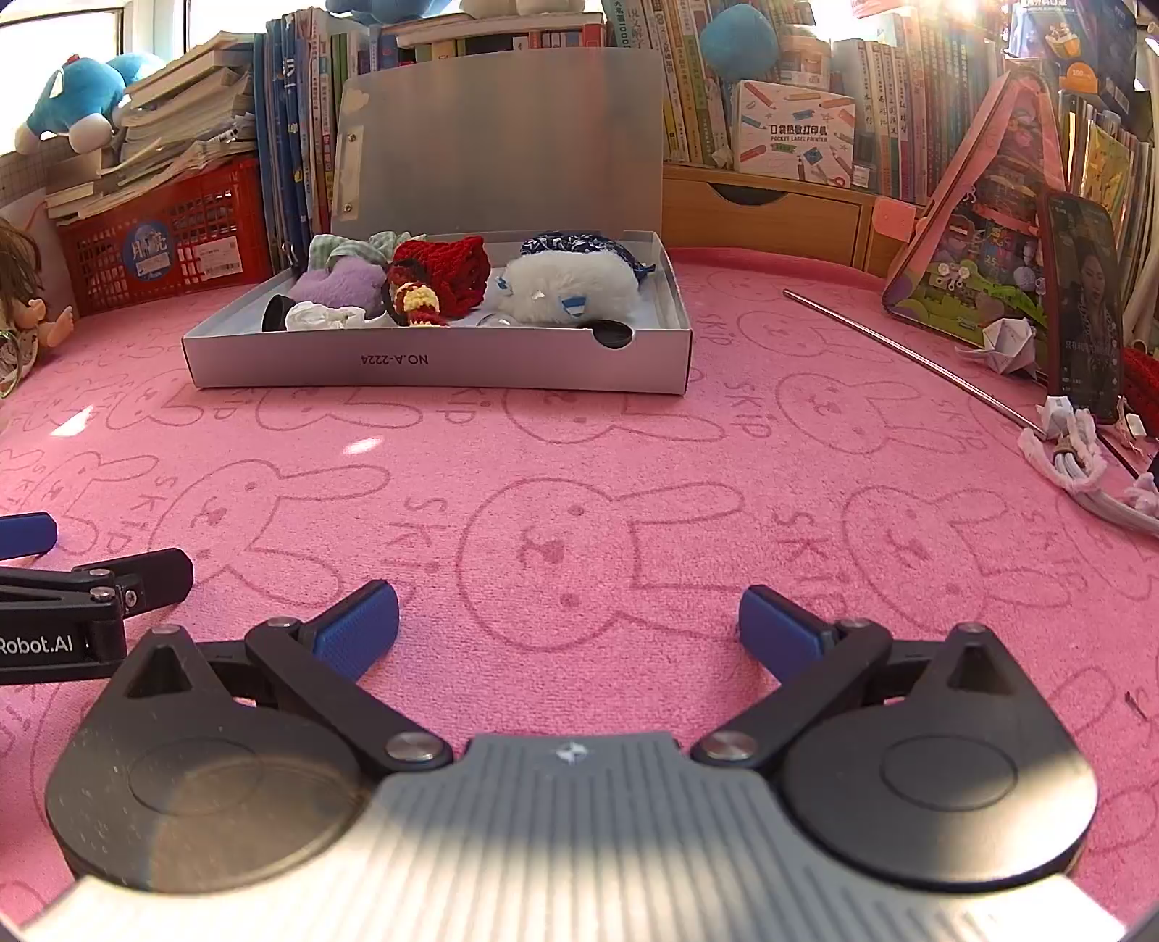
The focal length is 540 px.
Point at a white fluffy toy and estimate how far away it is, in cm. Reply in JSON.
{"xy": [545, 289], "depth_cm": 30.8}
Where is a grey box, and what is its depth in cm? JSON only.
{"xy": [505, 148], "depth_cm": 42.6}
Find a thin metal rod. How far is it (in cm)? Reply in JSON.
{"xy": [968, 387], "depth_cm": 27.9}
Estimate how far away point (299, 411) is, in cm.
25.3
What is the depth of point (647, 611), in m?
0.158
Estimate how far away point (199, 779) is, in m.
0.041
